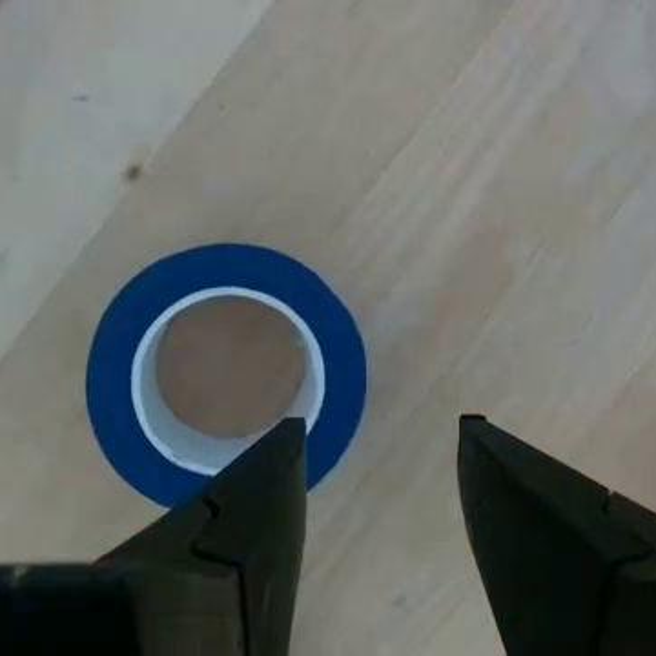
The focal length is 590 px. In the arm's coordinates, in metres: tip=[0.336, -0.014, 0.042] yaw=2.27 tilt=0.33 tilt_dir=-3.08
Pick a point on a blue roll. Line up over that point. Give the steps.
Blue roll: pixel (228, 372)
Going straight down, the gripper lands at: (349, 410)
Gap right in the picture ~ -0.025 m
Gap up in the picture ~ 0.006 m
Picture right, in the arm's axes = (cos(yaw), sin(yaw)) = (cos(2.27), sin(2.27)) = (-0.644, 0.765)
Picture up, in the arm's axes = (-sin(yaw), cos(yaw)) = (-0.765, -0.644)
Move = gap right * picture right + gap up * picture up = -0.025 * (-0.644, 0.765) + 0.006 * (-0.765, -0.644) = (0.012, -0.023) m
Target = tip + move = (0.336, -0.014) + (0.012, -0.023) = (0.348, -0.037) m
Distance to move = sqrt(0.012**2 + (-0.023)**2) = 0.026 m
Lined up before moving (within 0.02 m)? 0.026 >= 0.02, so no
